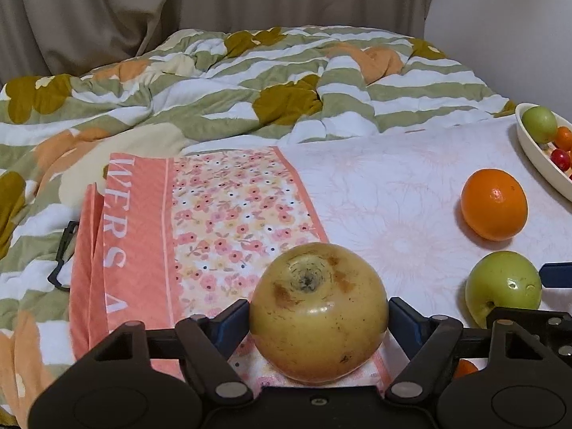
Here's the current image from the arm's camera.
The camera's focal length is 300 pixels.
Looking at the yellow apple, how wide is it?
(A) 63 mm (B) 137 mm
-> A
If I'm looking through this camera, how far away is the yellow apple?
(A) 243 mm (B) 55 mm (C) 27 mm (D) 116 mm
-> D
